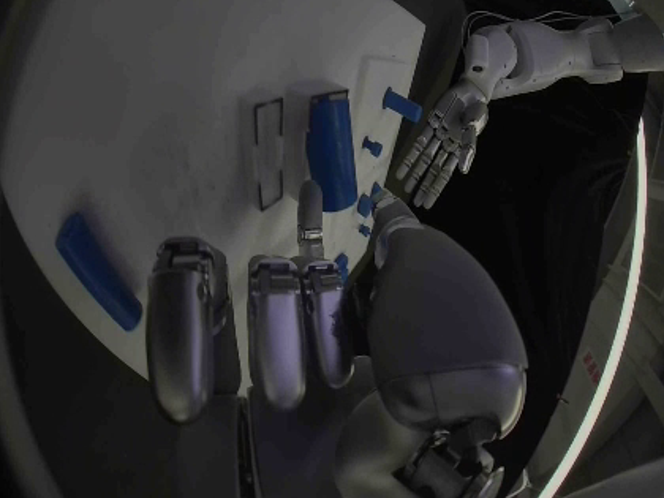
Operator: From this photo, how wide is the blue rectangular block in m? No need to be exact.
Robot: The blue rectangular block: about 0.03 m.
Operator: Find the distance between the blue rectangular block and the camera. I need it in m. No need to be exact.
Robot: 0.13 m.
